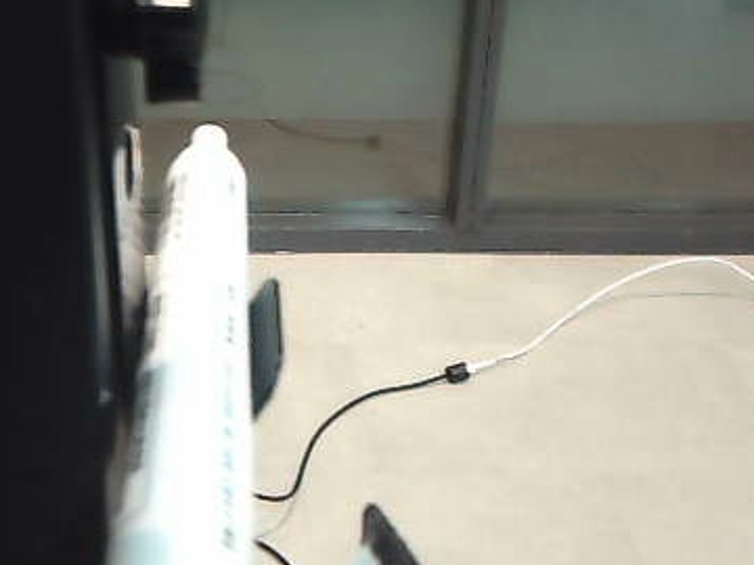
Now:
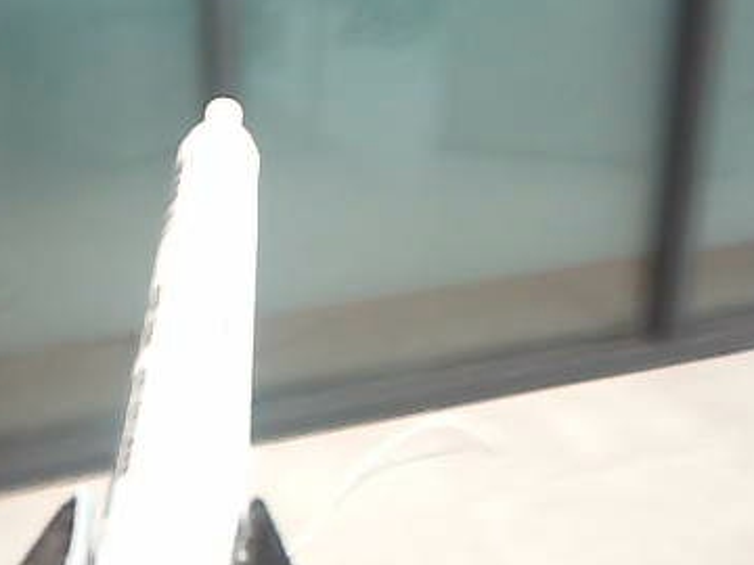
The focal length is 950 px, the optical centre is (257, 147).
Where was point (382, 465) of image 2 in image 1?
[626, 294]
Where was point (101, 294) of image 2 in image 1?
[344, 72]
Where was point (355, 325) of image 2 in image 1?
[616, 146]
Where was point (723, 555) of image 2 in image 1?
out of view
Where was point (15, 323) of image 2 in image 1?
[256, 90]
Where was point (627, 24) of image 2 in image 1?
out of view
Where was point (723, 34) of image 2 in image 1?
out of view
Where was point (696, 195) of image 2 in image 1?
out of view
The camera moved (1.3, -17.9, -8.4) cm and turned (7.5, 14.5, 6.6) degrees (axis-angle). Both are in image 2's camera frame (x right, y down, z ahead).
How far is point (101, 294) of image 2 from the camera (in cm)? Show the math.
In image 1: (344, 72)
Lens distortion: small
With the camera's turn undone = (344, 72) rotated by (-7.5, -14.5, -6.6) degrees = (100, 201)
Shift in y = 201 − 294 = -93 px
Pixels from centre = 201 − 147 = 54 px
Depth = (focal length × move down − pixels from centre × move ahead) / shift = (950 × (-17.9) − 54 × (-8.4)) / (-93) = (-17005 − (-453.6)) / (-93) = -16551.4 / (-93) = 178.0 cm
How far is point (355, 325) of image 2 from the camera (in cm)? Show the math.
In image 1: (616, 146)
Lens distortion: small
With the camera's turn undone = (616, 146) rotated by (-7.5, -14.5, -6.6) degrees = (366, 242)
Shift in y = 242 − 325 = -83 px
Pixels from centre = 242 − 147 = 95 px
Depth = (focal length × move down − pixels from centre × move ahead) / shift = (950 × (-17.9) − 95 × (-8.4)) / (-83) = (-17005 − (-798)) / (-83) = -16207 / (-83) = 195.3 cm
